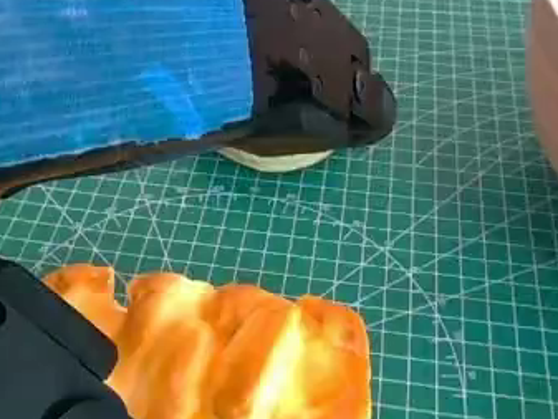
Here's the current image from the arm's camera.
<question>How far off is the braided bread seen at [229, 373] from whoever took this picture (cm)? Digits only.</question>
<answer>17.7</answer>
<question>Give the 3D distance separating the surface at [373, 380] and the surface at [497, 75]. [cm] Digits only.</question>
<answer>18.7</answer>
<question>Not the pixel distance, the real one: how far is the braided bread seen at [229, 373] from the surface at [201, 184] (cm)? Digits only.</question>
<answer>12.0</answer>
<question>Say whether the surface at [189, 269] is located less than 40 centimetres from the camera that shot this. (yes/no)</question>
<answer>Yes</answer>
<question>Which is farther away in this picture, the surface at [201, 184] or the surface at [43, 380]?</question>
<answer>surface at [201, 184]</answer>
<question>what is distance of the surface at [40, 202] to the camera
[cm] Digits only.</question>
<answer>27.3</answer>
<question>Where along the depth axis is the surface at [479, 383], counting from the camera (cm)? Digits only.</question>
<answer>22.2</answer>
